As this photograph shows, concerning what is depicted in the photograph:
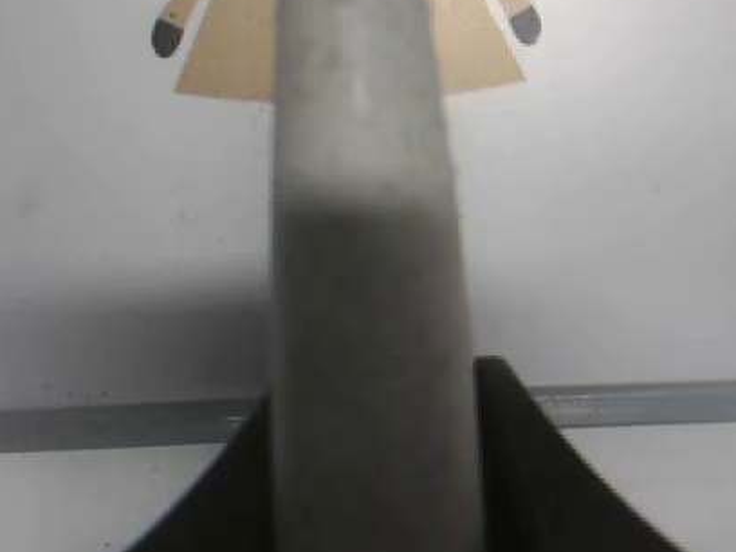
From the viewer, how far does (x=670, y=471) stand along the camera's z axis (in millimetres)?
171

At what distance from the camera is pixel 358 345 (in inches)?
3.45

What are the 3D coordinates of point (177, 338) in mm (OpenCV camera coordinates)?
(-35, 11, 166)

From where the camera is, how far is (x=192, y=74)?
158 mm

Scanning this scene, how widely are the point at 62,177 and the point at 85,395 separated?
0.04 meters

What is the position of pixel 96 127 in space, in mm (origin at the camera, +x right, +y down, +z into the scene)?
(-48, -27, 160)

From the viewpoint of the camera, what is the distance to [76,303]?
166 millimetres

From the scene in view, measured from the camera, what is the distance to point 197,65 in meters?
0.16

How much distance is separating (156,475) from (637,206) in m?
0.10

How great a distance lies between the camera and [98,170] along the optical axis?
6.37 inches

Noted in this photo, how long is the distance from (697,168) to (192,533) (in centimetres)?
11.3

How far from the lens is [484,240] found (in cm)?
16.0

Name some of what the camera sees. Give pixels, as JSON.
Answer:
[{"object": "grey handle", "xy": [365, 273]}]

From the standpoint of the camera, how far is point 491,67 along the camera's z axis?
0.508ft
